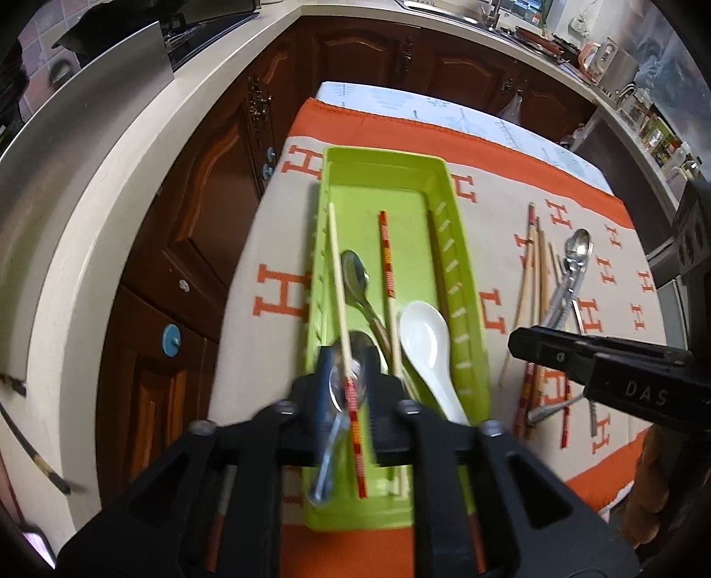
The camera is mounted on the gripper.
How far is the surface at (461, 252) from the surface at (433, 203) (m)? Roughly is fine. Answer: About 0.08 metres.
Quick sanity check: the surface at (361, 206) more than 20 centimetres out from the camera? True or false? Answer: true
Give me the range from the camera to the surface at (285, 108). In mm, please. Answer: 604 millimetres, roughly.
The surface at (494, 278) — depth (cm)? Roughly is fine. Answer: Depth: 24 centimetres.
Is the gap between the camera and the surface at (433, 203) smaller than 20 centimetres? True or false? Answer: false
